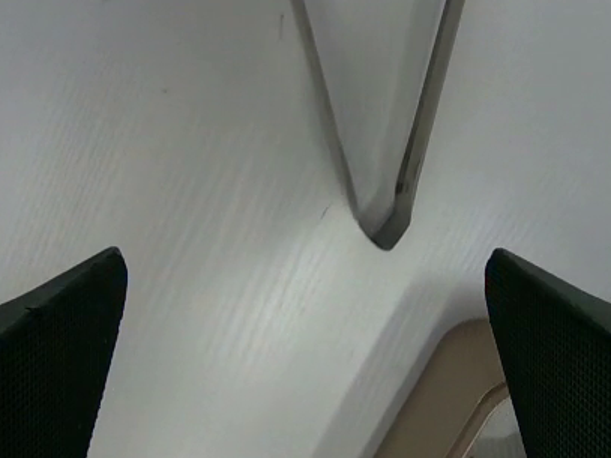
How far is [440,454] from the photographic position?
242 mm

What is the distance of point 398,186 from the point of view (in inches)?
10.28

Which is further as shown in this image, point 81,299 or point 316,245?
point 316,245

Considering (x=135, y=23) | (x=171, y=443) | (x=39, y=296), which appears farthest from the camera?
(x=171, y=443)

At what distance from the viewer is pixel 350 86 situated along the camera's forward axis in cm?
24.9

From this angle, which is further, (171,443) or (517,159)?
(171,443)

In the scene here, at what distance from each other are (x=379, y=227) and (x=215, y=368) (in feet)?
0.328

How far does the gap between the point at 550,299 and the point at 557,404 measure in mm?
20

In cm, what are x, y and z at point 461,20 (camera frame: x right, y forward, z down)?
(6.6, 24.4, -8.9)

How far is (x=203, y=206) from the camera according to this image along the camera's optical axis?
0.848ft

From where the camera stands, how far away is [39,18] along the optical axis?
236 mm

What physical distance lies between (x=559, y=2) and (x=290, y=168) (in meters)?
0.136

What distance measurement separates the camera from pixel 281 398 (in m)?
0.283

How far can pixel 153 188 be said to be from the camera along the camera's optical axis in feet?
0.839

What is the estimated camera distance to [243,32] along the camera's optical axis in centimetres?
24.1

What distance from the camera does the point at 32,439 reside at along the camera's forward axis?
103 mm

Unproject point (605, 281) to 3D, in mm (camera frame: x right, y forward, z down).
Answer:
(143, 278, 25)

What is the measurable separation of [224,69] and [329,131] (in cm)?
5.1

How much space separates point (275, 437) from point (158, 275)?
97 millimetres

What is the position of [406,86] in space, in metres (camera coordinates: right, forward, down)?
(0.043, 0.250, -0.062)

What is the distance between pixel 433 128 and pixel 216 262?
11.2 cm

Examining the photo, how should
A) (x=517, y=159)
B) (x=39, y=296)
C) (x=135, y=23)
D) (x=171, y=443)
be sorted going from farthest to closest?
(x=171, y=443) > (x=517, y=159) > (x=135, y=23) > (x=39, y=296)

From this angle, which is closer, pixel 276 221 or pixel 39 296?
pixel 39 296
